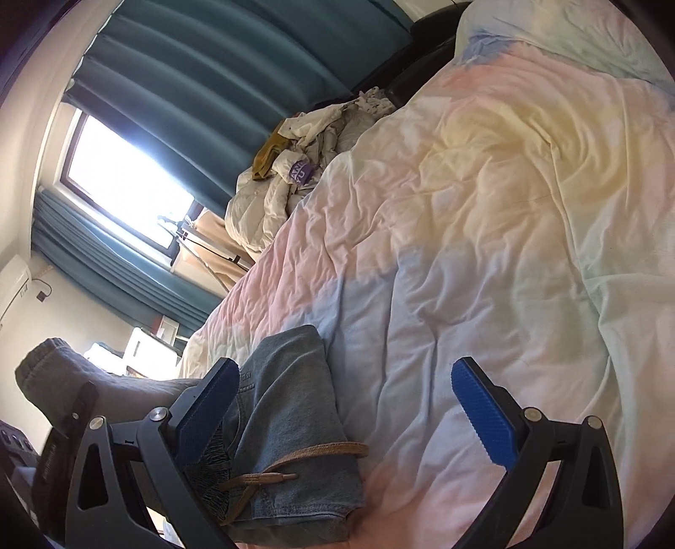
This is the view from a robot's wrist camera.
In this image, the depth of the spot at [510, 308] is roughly 0.198 metres.
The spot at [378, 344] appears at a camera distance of 0.286 metres.
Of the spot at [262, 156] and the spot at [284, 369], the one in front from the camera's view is the spot at [284, 369].
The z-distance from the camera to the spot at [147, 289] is 1.562 metres.
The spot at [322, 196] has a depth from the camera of 0.535 metres.
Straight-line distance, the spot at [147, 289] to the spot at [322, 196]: 1.785 metres.
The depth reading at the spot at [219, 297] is 1.869 metres.
